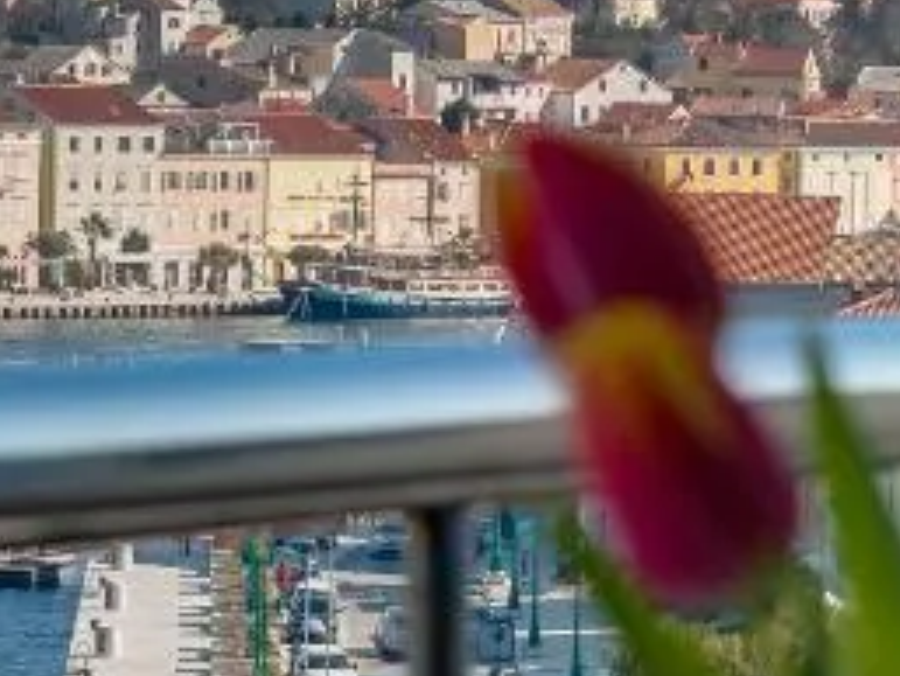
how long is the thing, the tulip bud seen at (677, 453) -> 0.2 feet
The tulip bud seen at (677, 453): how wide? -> 0.1 feet
